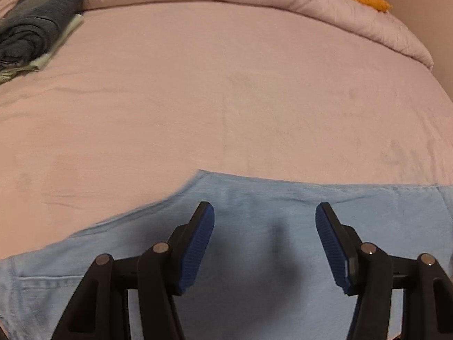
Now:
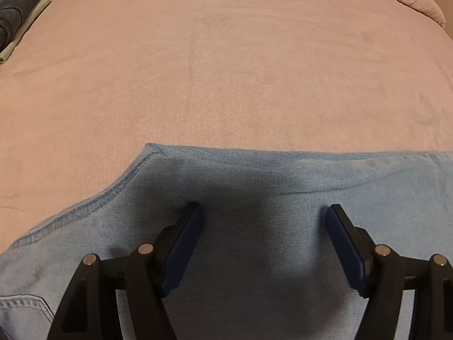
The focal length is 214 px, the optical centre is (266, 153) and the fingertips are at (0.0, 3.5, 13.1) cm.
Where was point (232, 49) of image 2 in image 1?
[251, 105]
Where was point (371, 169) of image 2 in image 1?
[344, 193]
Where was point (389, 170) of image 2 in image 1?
[357, 195]
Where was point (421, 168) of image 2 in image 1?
[381, 196]
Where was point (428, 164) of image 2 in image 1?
[388, 194]
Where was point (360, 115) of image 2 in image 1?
[339, 160]
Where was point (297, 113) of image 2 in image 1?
[296, 157]
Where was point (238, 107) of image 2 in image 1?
[258, 151]
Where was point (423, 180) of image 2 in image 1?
[383, 205]
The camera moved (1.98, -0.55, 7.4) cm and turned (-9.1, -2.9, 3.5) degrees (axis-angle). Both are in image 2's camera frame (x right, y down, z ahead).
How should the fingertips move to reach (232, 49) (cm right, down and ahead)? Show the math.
Same point in image 1: (251, 105)
Lens distortion: too large to triangulate
Estimated depth ≈ 16.4 cm
Right of the camera ≈ -2.9 cm
Down from the camera ≈ -8.8 cm
Offset = (right, down, depth) - fingertips = (-2.9, -8.8, 16.4) - (0.0, 3.5, 13.1) = (-2.9, -12.3, 3.3) cm
If I closed now, would that point be between the fingertips? no
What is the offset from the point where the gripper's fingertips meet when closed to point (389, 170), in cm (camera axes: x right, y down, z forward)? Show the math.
Same point in image 1: (357, 195)
Lens distortion: too large to triangulate
Estimated depth ≈ 14.2 cm
Right of the camera ≈ 9.3 cm
Down from the camera ≈ 1.3 cm
Offset = (right, down, depth) - fingertips = (9.3, 1.3, 14.2) - (0.0, 3.5, 13.1) = (9.3, -2.2, 1.1) cm
If I closed now, would that point be between the fingertips? no
